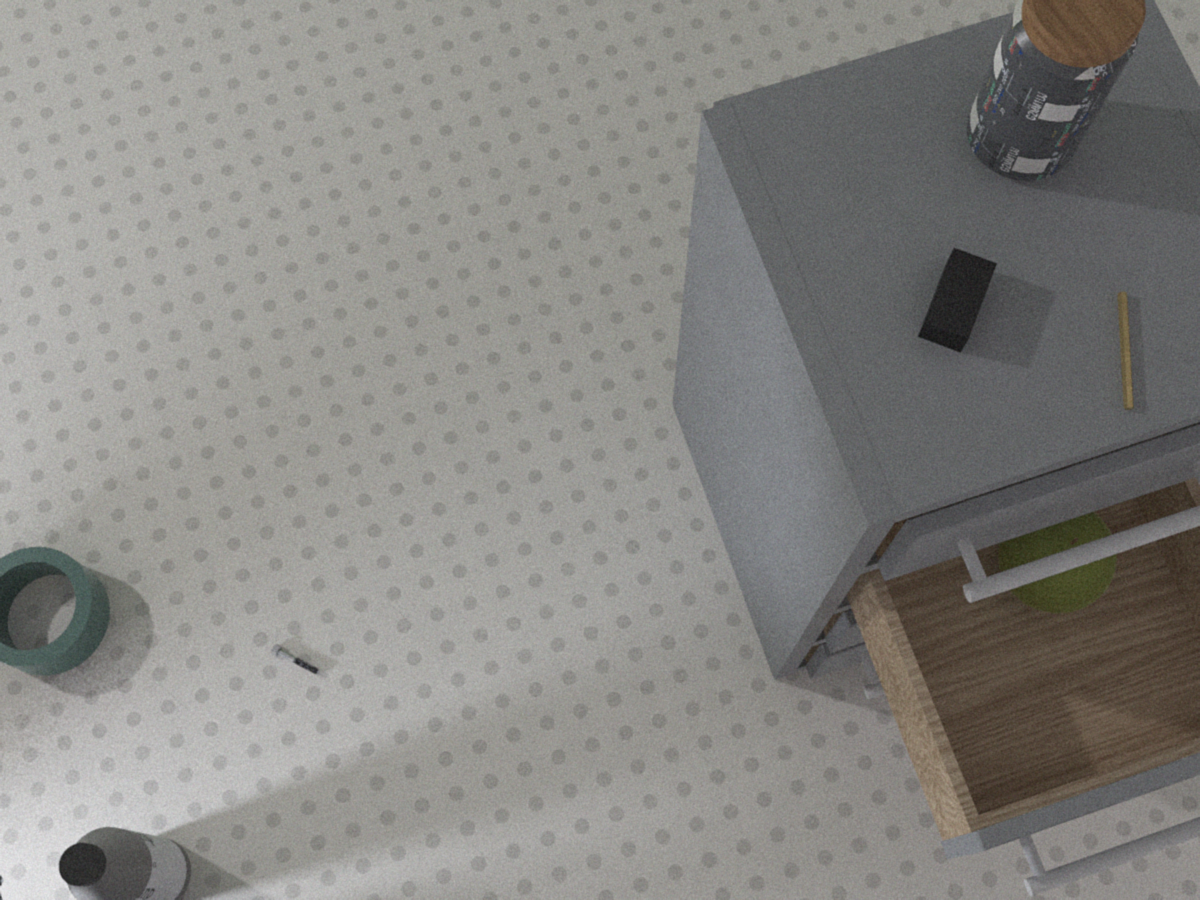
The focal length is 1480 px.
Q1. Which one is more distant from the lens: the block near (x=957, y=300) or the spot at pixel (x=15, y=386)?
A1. The spot at pixel (x=15, y=386).

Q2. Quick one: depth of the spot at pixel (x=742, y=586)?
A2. Approx. 128.0 cm.

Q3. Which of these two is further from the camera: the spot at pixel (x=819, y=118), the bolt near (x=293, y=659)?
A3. The bolt near (x=293, y=659).

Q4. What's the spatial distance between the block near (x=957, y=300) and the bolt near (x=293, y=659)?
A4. Approx. 70.4 cm.

